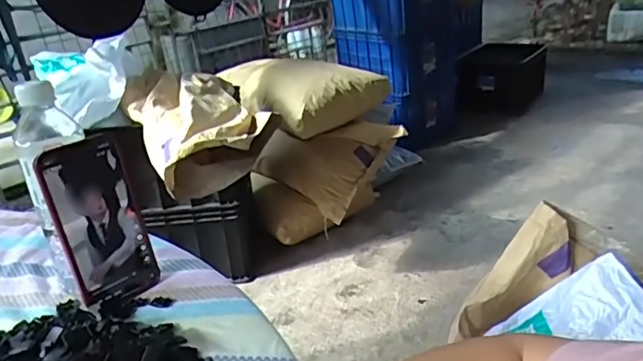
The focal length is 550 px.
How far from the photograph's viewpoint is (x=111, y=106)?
5.850 feet

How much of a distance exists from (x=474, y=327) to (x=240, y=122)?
0.95 metres

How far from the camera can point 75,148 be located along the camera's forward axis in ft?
1.64

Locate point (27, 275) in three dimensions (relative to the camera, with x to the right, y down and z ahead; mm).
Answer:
(-322, 104, 596)

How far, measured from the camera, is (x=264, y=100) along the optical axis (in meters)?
2.25

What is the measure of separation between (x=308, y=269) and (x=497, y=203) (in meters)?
0.97

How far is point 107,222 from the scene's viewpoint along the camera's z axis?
0.52 m

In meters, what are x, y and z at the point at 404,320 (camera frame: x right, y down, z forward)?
(0.260, 0.438, 1.701)

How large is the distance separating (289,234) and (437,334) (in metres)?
0.77

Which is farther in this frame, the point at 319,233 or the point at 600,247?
the point at 319,233

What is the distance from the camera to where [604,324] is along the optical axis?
2.978 ft

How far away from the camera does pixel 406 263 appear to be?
2.03 meters

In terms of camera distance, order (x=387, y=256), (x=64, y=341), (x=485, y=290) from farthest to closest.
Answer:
(x=387, y=256) > (x=485, y=290) > (x=64, y=341)

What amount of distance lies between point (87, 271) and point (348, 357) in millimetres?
1212

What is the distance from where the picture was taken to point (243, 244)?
6.536 ft

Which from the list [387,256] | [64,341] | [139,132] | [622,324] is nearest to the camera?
[64,341]

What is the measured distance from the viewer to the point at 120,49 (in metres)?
1.93

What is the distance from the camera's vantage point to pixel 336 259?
7.079 ft

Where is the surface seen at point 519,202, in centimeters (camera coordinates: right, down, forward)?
(89.3, 9.8, 246.4)

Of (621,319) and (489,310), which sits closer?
(621,319)

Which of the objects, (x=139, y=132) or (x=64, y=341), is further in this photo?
(x=139, y=132)

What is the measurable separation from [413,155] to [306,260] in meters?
1.03

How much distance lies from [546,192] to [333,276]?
1209 mm
